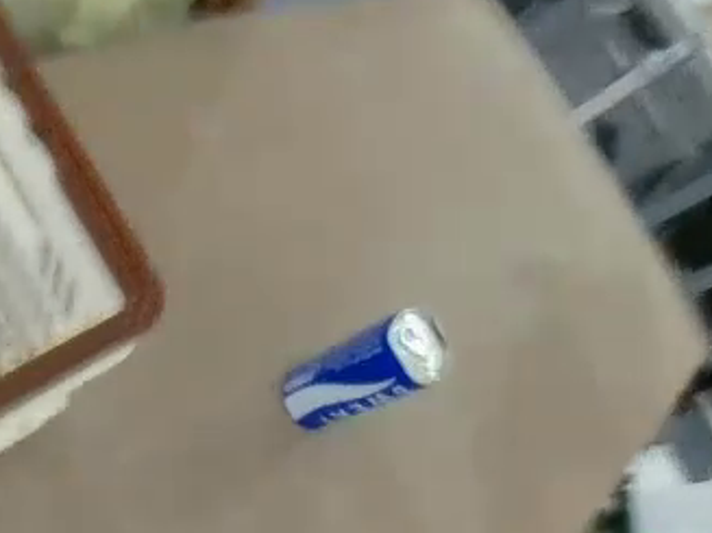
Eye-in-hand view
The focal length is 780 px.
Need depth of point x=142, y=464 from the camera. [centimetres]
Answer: 49.4 cm
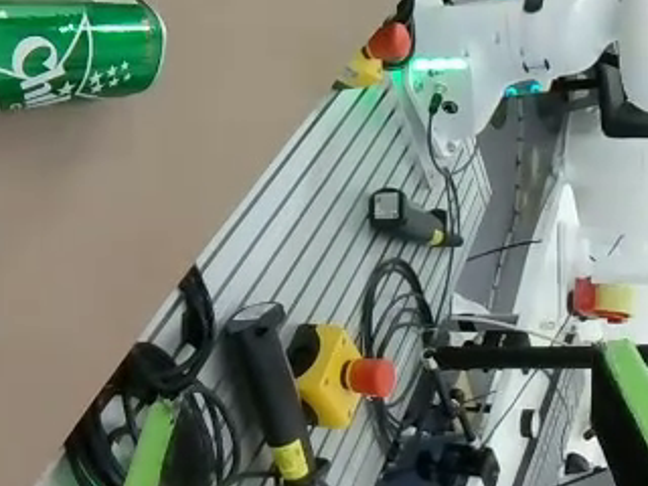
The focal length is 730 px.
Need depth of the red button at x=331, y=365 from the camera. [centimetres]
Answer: 71.4 cm
